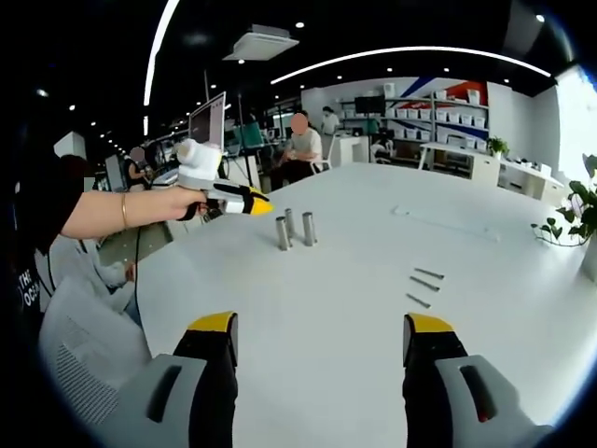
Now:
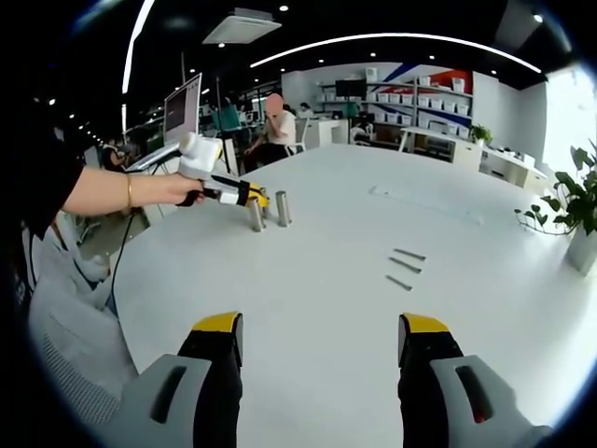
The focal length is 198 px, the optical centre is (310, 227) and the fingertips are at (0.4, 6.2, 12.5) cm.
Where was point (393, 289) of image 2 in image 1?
[412, 306]
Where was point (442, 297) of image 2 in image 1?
[459, 314]
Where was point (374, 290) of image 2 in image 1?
[393, 309]
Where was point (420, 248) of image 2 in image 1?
[439, 267]
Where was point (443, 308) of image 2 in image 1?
[460, 325]
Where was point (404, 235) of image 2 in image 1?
[423, 255]
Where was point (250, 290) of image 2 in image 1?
[271, 305]
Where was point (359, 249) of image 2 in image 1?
[381, 269]
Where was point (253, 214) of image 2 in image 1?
[280, 233]
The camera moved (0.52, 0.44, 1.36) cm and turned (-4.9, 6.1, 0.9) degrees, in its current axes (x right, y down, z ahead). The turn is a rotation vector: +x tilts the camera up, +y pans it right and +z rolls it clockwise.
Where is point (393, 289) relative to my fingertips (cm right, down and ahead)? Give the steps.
Match in image 1: (412, 306)
Lens distortion: too large to triangulate
Depth by eye ≈ 22.9 cm
Right of the camera ≈ 10.5 cm
Down from the camera ≈ 7.8 cm
Offset = (right, down, depth) - fingertips = (10.5, 7.8, 22.9) - (0.4, 6.2, 12.5) = (10.1, 1.6, 10.4) cm
If I closed now, would that point be between the fingertips? no
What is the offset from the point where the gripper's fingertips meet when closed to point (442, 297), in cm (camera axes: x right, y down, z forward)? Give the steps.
Match in image 1: (459, 314)
Lens distortion: too large to triangulate
Depth by eye ≈ 20.4 cm
Right of the camera ≈ 17.1 cm
Down from the camera ≈ 9.0 cm
Offset = (right, down, depth) - fingertips = (17.1, 9.0, 20.4) - (0.4, 6.2, 12.5) = (16.7, 2.8, 7.9) cm
If I closed now, would that point be between the fingertips? no
